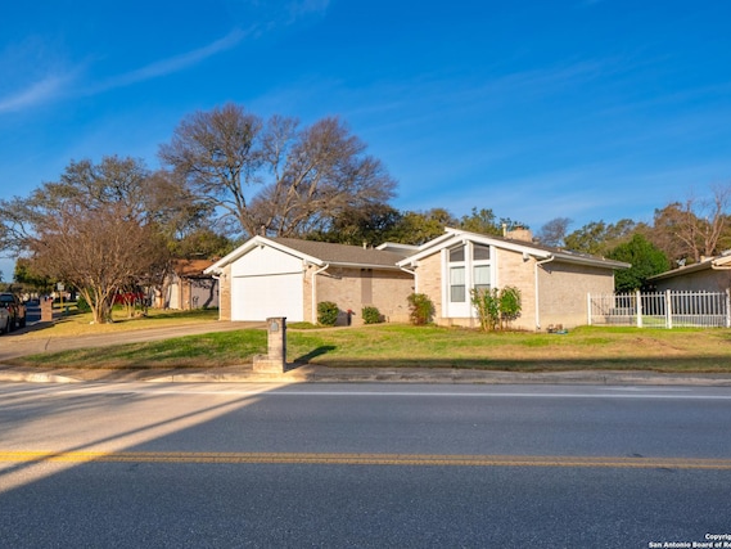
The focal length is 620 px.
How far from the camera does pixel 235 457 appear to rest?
6.12 meters

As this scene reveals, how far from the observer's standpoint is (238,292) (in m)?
29.6

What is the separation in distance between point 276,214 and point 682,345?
115ft

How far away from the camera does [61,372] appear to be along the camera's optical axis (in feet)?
45.3

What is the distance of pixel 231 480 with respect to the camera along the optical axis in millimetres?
5391

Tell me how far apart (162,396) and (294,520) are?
6386 mm

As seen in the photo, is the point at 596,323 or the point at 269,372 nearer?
the point at 269,372

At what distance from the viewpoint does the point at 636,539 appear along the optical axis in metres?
4.13

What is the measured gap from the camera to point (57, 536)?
418 centimetres

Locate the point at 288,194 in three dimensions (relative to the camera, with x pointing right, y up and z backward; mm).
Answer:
(-5969, 6160, -47694)

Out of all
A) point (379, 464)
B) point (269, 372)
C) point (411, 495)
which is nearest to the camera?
point (411, 495)

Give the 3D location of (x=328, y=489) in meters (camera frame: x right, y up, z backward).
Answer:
(-0.31, -1.78, -5.14)

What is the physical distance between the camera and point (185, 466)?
229 inches

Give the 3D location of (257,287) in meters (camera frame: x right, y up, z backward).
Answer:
(-5.07, -0.60, -28.90)

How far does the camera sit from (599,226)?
6919 centimetres

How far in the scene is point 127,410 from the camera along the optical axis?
877 cm

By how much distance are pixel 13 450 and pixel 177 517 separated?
2982 millimetres

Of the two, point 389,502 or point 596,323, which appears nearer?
point 389,502

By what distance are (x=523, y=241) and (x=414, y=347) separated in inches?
545

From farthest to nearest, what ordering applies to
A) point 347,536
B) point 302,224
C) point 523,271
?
1. point 302,224
2. point 523,271
3. point 347,536

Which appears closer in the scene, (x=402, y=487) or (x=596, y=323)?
(x=402, y=487)

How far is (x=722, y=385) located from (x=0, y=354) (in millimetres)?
17915

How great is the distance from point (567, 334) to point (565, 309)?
4.68m
